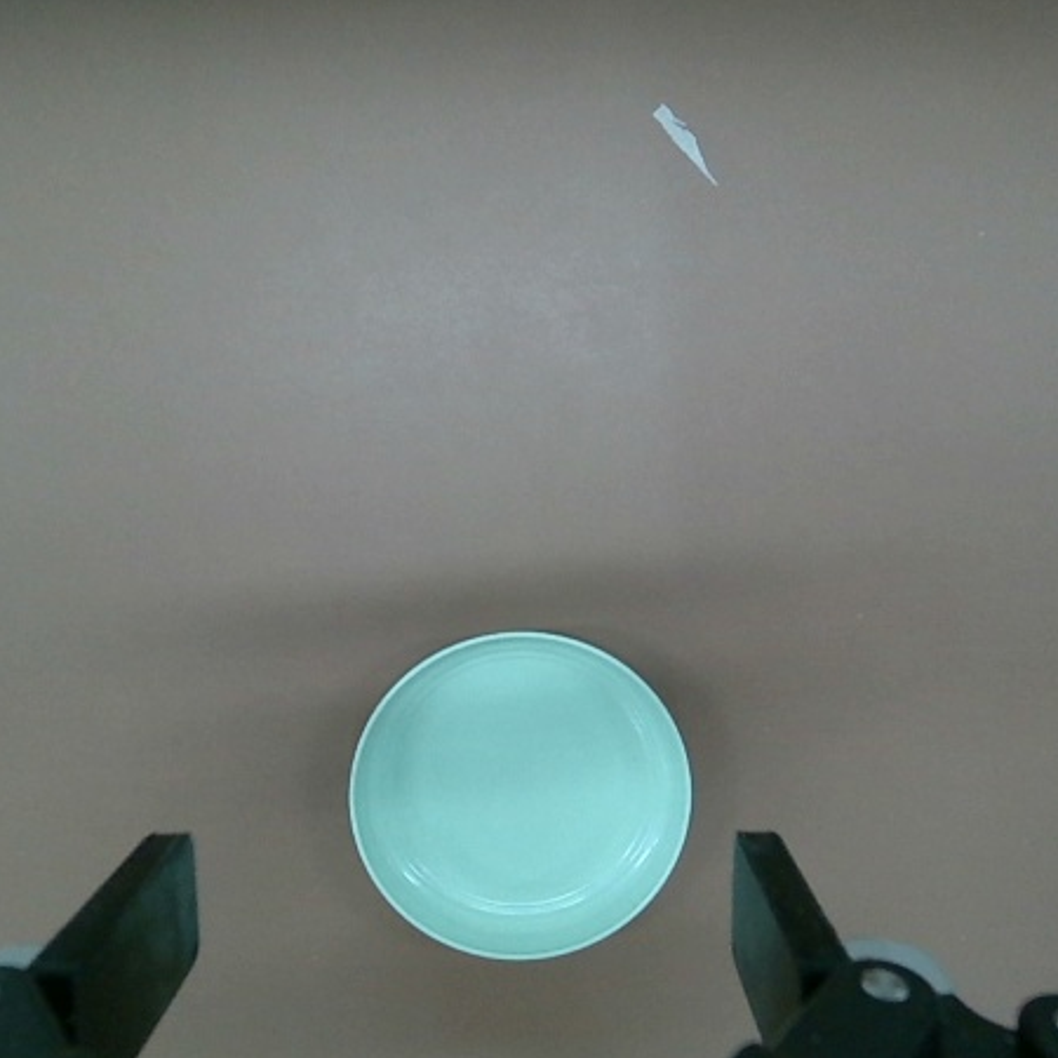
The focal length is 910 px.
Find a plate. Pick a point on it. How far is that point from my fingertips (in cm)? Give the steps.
Where the fingertips would meet: at (467, 853), depth ≈ 16.4 cm
Plate: at (520, 774), depth ≈ 54.2 cm
Forward = object depth - fingertip depth = 54.2 - 16.4 = 37.8 cm
Right of the fingertips ≈ 0.8 cm
Down from the fingertips ≈ 9.6 cm
Total distance = √(forward² + right² + down²) = √(37.8² + 0.8² + 9.6²) = 39.0 cm
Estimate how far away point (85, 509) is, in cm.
52.5
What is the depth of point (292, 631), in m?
0.536
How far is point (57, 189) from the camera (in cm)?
50.7
